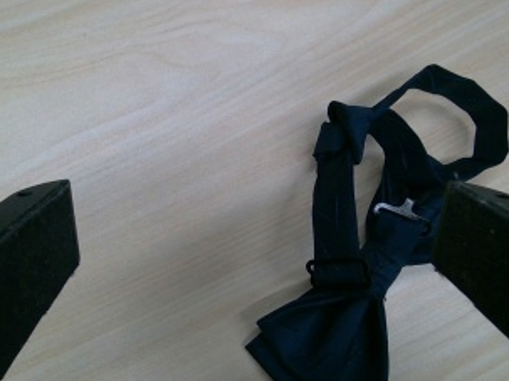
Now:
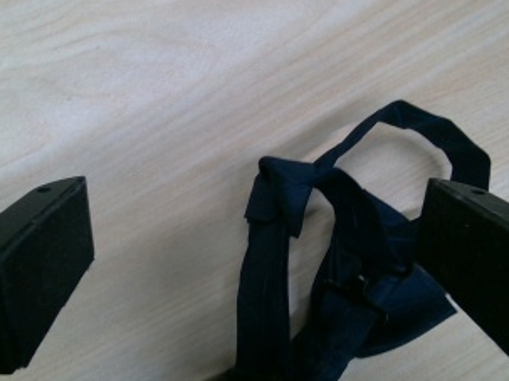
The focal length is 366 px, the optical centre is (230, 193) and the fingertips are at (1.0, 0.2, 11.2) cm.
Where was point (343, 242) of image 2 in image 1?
[393, 176]
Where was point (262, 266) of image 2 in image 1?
[332, 186]
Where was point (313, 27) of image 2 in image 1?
[359, 21]
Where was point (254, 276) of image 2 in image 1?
[325, 194]
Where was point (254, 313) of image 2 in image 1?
[328, 217]
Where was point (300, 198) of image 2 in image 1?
[362, 131]
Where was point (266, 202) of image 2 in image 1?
[333, 137]
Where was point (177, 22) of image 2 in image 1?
[255, 15]
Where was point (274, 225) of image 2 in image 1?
[340, 156]
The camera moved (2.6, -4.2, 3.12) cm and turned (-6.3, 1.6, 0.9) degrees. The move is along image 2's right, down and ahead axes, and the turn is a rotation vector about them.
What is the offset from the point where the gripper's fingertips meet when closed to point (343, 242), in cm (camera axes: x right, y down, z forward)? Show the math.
Same point in image 1: (393, 176)
Lens distortion: small
Corrected for the turn = (393, 176) rotated by (6.3, -1.6, -0.9) degrees = (382, 133)
Parallax in y = 133 - 242 = -109 px
Pixels from centre = 133 - 193 = -60 px
Depth = (focal length * move down - pixels from centre * move ahead) / parallax = (366 * (-4.2) - (-60) * 3.12) / (-109) = (-1537.2 - (-187.2)) / (-109) = -1350 / (-109) = 12.4 cm
Right of the camera = (x - centre x) * depth / focal length = (343 - 230) * 12.4 / 366 = 3.8 cm
Down from the camera = (y - centre y) * depth / focal length = (242 - 193) * 12.4 / 366 = 1.7 cm
Offset = (right, down, depth) - fingertips = (3.8, 1.7, 12.4) - (1.0, 0.2, 11.2) = (2.8, 1.5, 1.2) cm
Is that point where the fingertips would close? maybe
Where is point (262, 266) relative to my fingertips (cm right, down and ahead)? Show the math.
Same point in image 1: (332, 186)
Lens distortion: small
Corrected for the turn = (332, 186) rotated by (6.3, -1.6, -0.9) degrees = (321, 144)
Parallax in y = 144 - 266 = -122 px
Pixels from centre = 144 - 193 = -49 px
Depth = (focal length * move down - pixels from centre * move ahead) / parallax = (366 * (-4.2) - (-49) * 3.12) / (-122) = (-1537.2 - (-152.88)) / (-122) = -1384.32 / (-122) = 11.3 cm
Right of the camera = (x - centre x) * depth / focal length = (262 - 230) * 11.3 / 366 = 1.0 cm
Down from the camera = (y - centre y) * depth / focal length = (266 - 193) * 11.3 / 366 = 2.3 cm
Offset = (right, down, depth) - fingertips = (1.0, 2.3, 11.3) - (1.0, 0.2, 11.2) = (0.0, 2.1, 0.1) cm
Is that point where the fingertips would close? no
